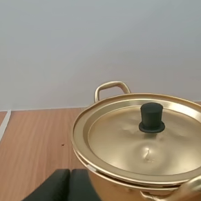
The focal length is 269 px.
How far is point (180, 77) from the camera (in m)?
0.478
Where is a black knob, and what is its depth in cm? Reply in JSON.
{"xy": [150, 117], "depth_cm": 27.3}
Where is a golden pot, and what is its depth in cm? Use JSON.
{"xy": [153, 200], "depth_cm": 22.9}
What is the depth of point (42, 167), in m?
0.356
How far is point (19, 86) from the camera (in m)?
0.477
